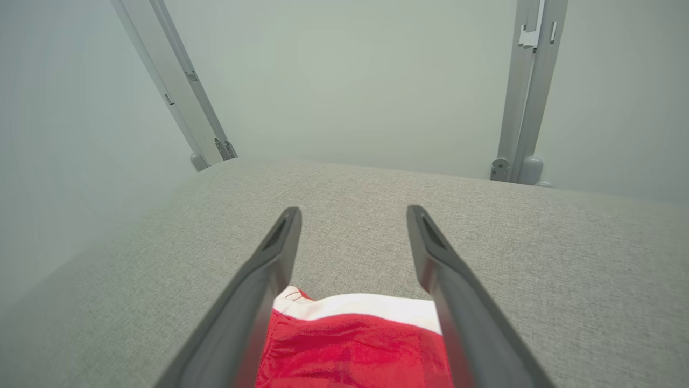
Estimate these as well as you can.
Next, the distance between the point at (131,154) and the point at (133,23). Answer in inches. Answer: 14.8 in
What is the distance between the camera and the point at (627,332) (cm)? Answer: 16.7 cm
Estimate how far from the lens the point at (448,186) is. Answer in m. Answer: 0.338 m
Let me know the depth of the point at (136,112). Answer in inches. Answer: 30.5 in
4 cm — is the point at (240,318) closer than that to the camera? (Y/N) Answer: N
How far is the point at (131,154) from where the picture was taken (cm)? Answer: 76.7 cm
